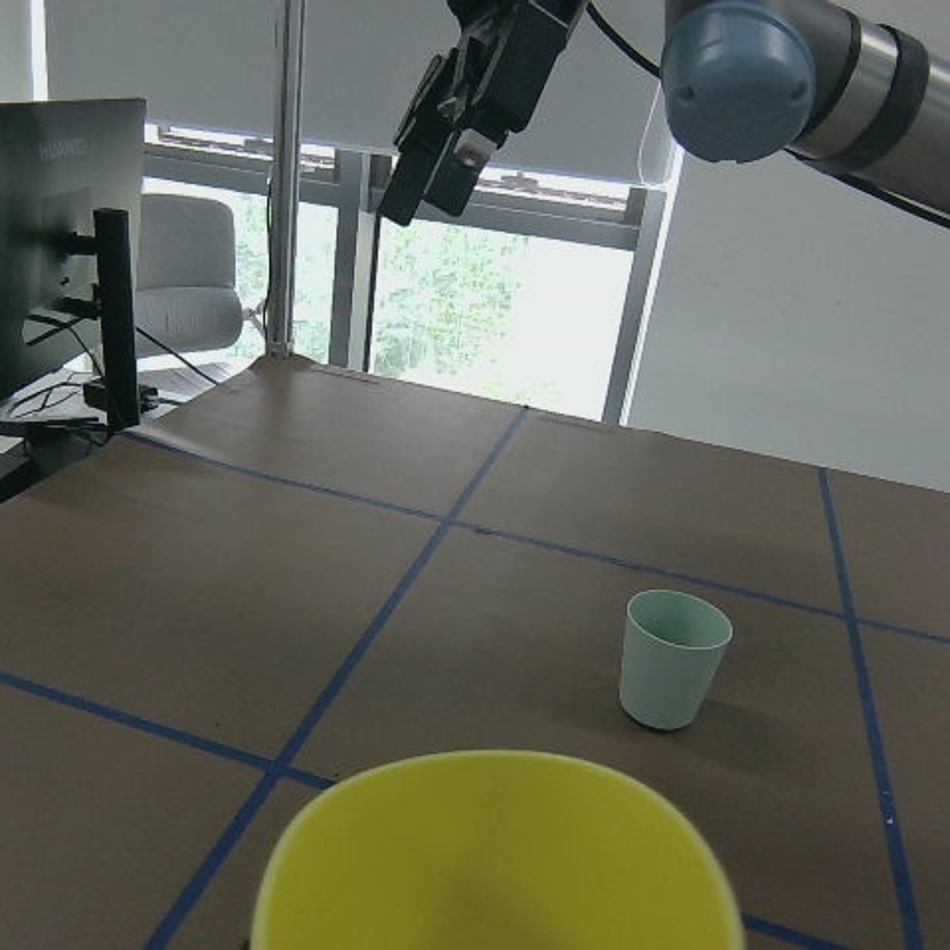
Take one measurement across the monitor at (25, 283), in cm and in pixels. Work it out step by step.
True span ≈ 30.0 cm
Endpoints: (18, 103), (30, 381)
Span in pixels = √((30 − 18)² + (381 − 103)²) = 278 px
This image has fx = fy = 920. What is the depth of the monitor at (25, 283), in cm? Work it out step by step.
Distance from the camera = focal length × true span / span in pixels = 920 × 30.0 / 278 = 99.3 cm
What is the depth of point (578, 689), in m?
0.725
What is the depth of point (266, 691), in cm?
68.2
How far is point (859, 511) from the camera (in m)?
1.097
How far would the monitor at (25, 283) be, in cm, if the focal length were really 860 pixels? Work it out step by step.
Distance from the camera = focal length × true span / span in pixels = 860 × 30.0 / 278 = 92.8 cm
